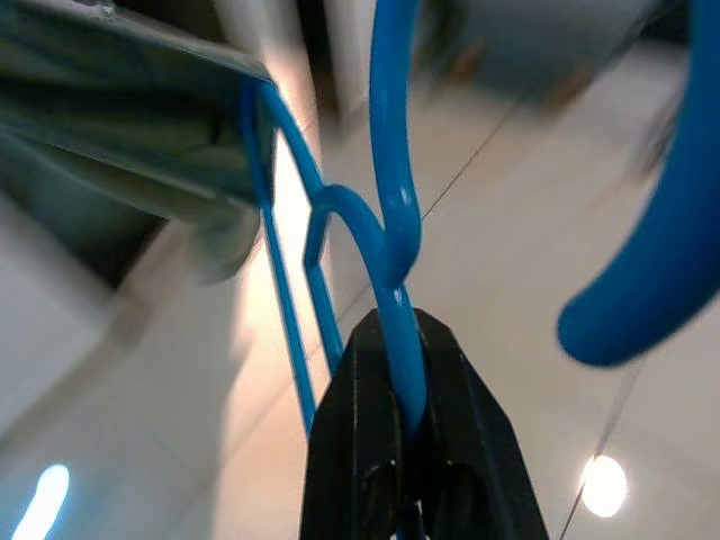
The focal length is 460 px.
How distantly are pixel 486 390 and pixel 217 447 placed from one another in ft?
2.897

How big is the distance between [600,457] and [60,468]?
98.1 centimetres

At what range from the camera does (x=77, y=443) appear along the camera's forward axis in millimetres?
868

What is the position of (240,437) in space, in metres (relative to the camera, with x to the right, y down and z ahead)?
(-0.226, 0.324, 0.854)

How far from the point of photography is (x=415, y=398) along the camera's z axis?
0.230ft

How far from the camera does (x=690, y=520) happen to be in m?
0.767

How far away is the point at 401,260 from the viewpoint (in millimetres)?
74

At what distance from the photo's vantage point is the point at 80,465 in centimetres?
84.6

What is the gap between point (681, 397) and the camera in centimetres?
84.0

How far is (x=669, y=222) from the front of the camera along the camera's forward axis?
0.079 meters

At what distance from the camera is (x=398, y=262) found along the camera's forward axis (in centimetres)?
7.4

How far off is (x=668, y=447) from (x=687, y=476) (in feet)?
0.164

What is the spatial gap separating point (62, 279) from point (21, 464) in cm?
36.4

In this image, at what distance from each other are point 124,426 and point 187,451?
0.461ft

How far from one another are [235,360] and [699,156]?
0.935m

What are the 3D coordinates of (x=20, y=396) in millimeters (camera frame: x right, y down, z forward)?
(-624, 243, 836)

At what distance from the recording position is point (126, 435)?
868 mm

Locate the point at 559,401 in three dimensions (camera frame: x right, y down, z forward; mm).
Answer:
(368, 254, 844)
